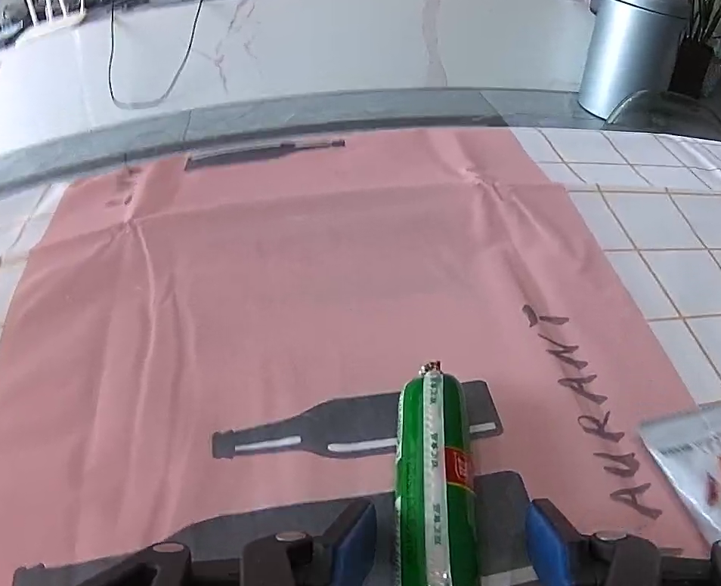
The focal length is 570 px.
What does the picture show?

A gripper is over a pink cloth printed with dark bottle shapes, with a green sausage-shaped package between its fingers and a silver bin in the background.

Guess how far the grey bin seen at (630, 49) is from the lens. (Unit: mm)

About 1272 mm from the camera.

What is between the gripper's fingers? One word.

Sausage

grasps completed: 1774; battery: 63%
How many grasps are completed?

1774 grasps have been completed.

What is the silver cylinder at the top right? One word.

Bin

